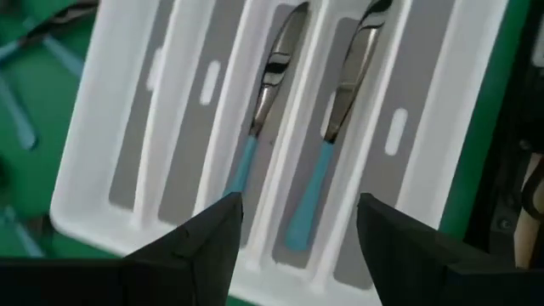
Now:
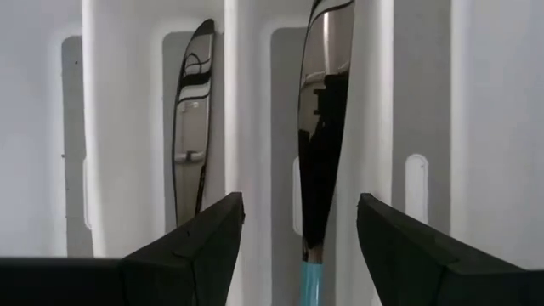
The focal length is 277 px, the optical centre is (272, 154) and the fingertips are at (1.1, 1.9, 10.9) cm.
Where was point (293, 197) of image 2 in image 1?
[325, 114]
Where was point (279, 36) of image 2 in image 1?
[342, 22]
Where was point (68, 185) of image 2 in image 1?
[196, 76]
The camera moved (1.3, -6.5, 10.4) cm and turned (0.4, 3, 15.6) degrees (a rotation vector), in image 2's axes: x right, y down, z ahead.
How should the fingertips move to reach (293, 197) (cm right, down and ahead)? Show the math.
Match in image 1: (325, 114)
Lens distortion: small
Corrected for the turn = (325, 114) rotated by (-0.4, -3, -15.6) degrees = (298, 106)
Disparity in y = 106 − 197 = -91 px
Pixels from centre = 106 − 154 = -48 px
Depth = (focal length × move down − pixels from centre × move ahead) ÷ disparity = (277 × (-6.5) − (-48) × 10.4) ÷ (-91) = (-1800.5 − (-499.2)) ÷ (-91) = -1301.3 ÷ (-91) = 14.3 cm
Right of the camera = (x − centre x) × depth ÷ focal length = (293 − 272) × 14.3 ÷ 277 = 1.1 cm
Down from the camera = (y − centre y) × depth ÷ focal length = (197 − 154) × 14.3 ÷ 277 = 2.2 cm
From the fingertips = (right, down, depth) − fingertips = (1.1, 2.2, 14.3) − (1.1, 1.9, 10.9) = (0.0, 0.3, 3.4) cm
Would closing now pinch that exact spot? no
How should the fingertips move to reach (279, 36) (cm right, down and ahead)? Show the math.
Match in image 1: (342, 22)
Lens distortion: small, but the shift is too small to rely on once the turn is undone
Estimated depth ≈ 14.2 cm
Right of the camera = (x − centre x) × depth ÷ focal length = (279 − 272) × 14.2 ÷ 277 = 0.4 cm
Down from the camera = (y − centre y) × depth ÷ focal length = (36 − 154) × 14.2 ÷ 277 = -6.0 cm
From the fingertips = (right, down, depth) − fingertips = (0.4, -6.0, 14.2) − (1.1, 1.9, 10.9) = (-0.7, -7.9, 3.3) cm
Would closing now pinch that exact spot? no
